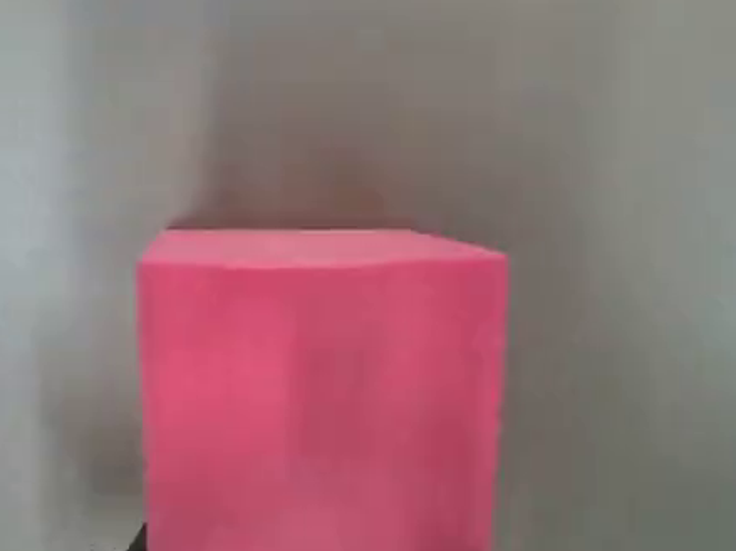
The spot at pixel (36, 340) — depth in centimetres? 15
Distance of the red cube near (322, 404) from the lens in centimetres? 10
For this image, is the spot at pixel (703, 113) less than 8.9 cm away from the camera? no
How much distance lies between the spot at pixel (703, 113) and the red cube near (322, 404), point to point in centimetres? 14
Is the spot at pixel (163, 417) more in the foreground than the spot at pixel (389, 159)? yes
